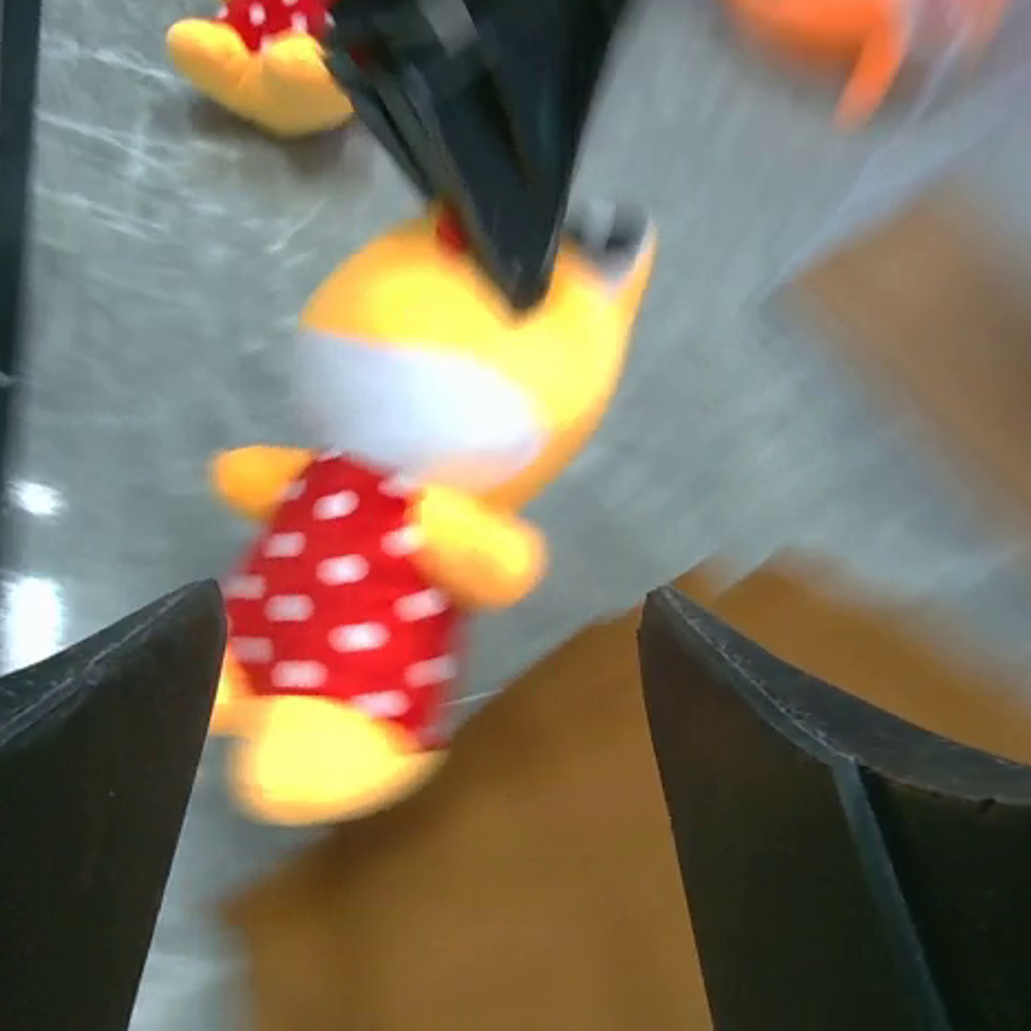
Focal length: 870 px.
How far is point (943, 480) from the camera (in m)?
0.486
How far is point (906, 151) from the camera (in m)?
0.620
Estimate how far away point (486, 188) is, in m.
0.234
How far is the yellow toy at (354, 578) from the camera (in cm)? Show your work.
Physical size ≈ 16.3 cm
Edges: (261, 817), (476, 269)
Size in pixels = sqrt((476 - 261)^2 + (817 - 269)^2) = 589 px
Depth = focal length * physical size / size in pixels = 870 * 16.3 / 589 = 24.1 cm
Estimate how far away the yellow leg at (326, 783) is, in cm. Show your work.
Physical size ≈ 3.2 cm
Edges: (312, 824), (354, 710)
Size in pixels = sqrt((354 - 312)^2 + (824 - 710)^2) = 121 px
Depth = focal length * physical size / size in pixels = 870 * 3.2 / 121 = 23.0 cm
